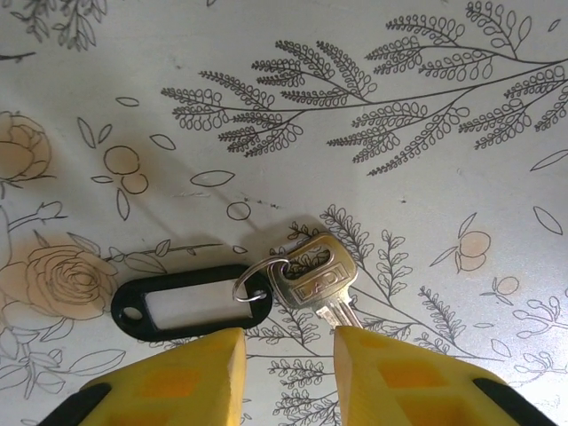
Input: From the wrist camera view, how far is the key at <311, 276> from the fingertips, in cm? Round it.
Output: 2
